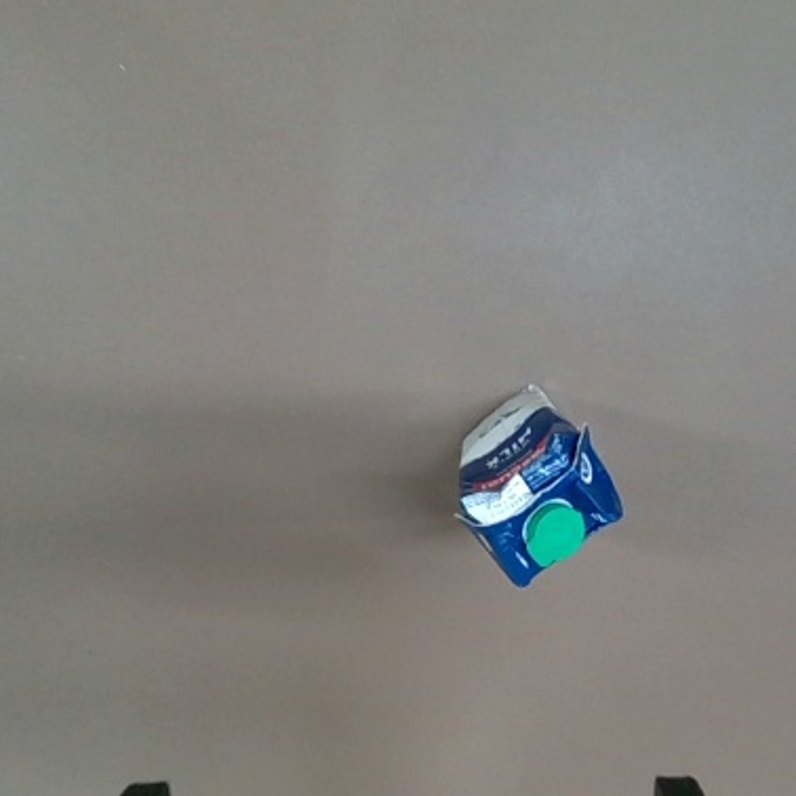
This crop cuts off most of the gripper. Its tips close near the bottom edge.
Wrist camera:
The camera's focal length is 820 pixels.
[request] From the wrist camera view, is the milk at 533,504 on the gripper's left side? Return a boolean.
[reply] False
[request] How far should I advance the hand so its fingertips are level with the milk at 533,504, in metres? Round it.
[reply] 0.28 metres.
